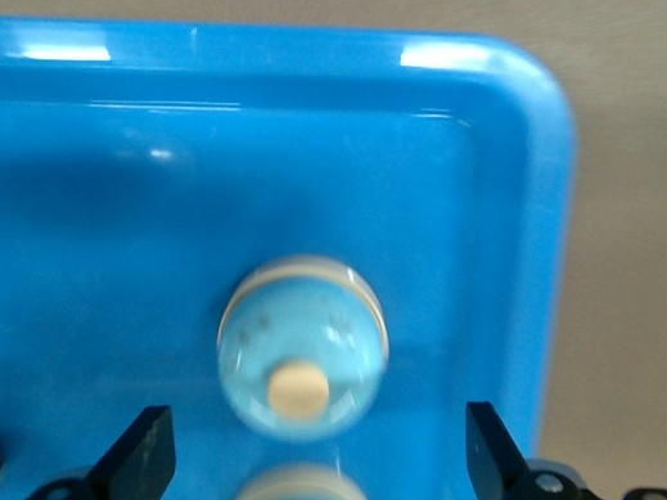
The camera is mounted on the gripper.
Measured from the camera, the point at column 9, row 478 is 22.0 centimetres away.
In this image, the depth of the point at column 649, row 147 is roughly 18.3 centimetres.
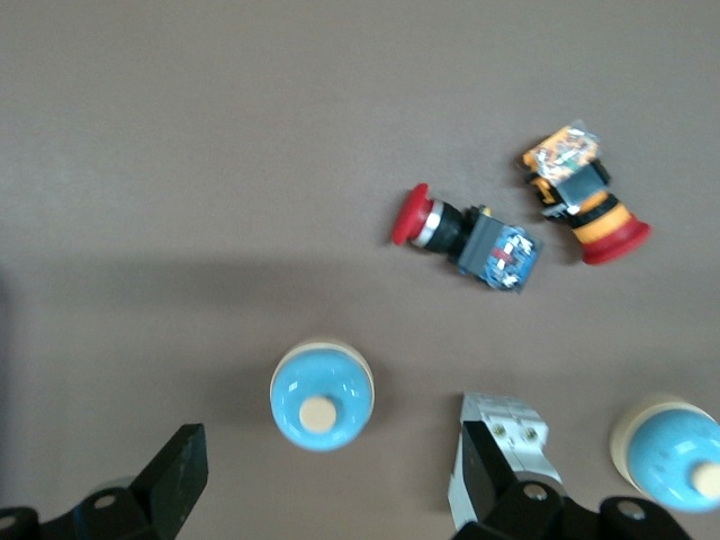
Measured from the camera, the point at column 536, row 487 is 10.4 centimetres away.
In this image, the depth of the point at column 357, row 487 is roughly 28.3 centimetres.
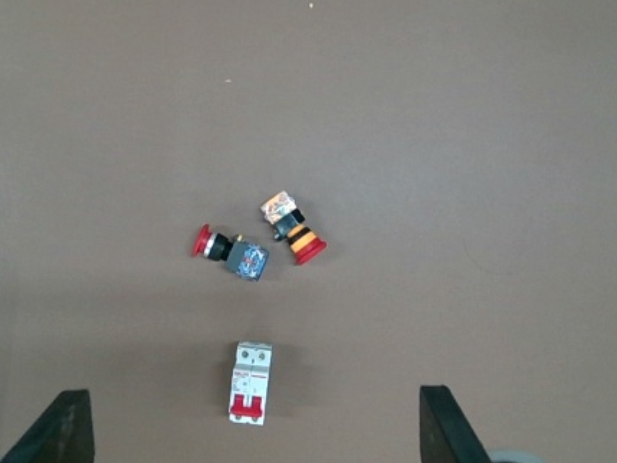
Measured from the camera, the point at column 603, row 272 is 63.0 centimetres away.
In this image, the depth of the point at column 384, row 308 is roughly 62.4 centimetres.
